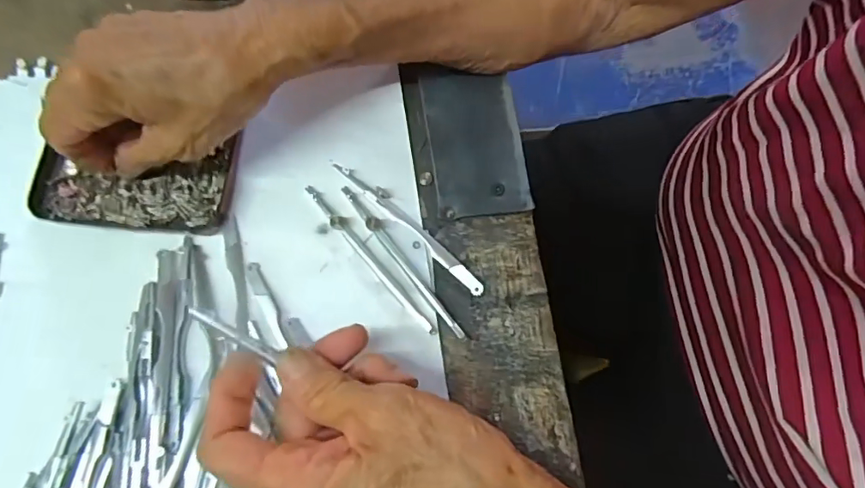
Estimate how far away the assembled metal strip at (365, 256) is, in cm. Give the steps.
Opposite edges: (305, 187), (434, 330)
Real span ≈ 9.8 cm
Apparent span = √((434 − 305)² + (330 − 187)²) = 193 px
Focal length ≈ 520 px
Depth = focal length × real span ÷ apparent span = 520 × 9.8 ÷ 193 = 26.4 cm
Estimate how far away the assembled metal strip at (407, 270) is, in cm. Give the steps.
Opposite edges: (343, 187), (463, 338)
Real span ≈ 9.8 cm
Apparent span = √((463 − 343)² + (338 − 187)²) = 193 px
Depth = focal length × real span ÷ apparent span = 520 × 9.8 ÷ 193 = 26.4 cm
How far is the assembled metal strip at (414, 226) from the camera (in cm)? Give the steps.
Opposite edges: (335, 162), (481, 295)
Real span ≈ 10.3 cm
Apparent span = √((481 − 335)² + (295 − 162)²) = 197 px
Depth = focal length × real span ÷ apparent span = 520 × 10.3 ÷ 197 = 27.2 cm
